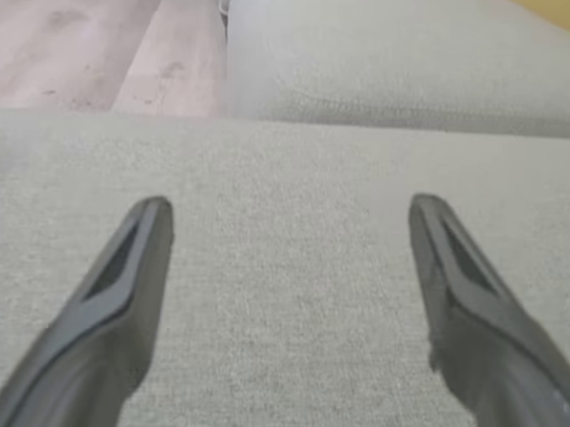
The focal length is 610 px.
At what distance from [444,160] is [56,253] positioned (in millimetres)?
258

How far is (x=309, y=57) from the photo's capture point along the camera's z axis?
2.305 ft

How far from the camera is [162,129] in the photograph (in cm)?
41.5

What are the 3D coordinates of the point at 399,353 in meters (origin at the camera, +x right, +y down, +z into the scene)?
(0.046, 0.056, 0.247)

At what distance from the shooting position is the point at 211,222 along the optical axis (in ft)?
1.02

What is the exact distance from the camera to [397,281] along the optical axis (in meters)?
0.28

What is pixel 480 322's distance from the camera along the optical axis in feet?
0.26

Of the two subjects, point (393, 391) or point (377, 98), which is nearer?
point (393, 391)

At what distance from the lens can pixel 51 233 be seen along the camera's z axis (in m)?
0.29

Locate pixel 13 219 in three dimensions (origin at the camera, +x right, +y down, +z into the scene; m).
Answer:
(-0.133, 0.003, 0.297)

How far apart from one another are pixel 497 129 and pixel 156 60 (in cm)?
119.3

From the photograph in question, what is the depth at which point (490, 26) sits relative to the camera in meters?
0.87

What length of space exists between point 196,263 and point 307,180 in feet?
0.35

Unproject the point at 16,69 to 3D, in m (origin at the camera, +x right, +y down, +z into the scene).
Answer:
(-0.660, -0.355, 1.467)

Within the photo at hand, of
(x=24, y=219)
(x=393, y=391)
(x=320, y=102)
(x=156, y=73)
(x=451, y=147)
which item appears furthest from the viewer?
(x=156, y=73)

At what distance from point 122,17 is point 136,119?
5.540 feet

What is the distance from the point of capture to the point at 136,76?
5.022 feet

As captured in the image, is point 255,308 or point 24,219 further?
point 24,219

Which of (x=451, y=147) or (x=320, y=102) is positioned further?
(x=320, y=102)

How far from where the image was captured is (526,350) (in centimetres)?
7.5

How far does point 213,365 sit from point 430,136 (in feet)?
0.94

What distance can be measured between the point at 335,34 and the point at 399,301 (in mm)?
563

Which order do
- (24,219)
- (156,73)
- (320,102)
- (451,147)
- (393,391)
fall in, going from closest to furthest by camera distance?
(393,391) < (24,219) < (451,147) < (320,102) < (156,73)
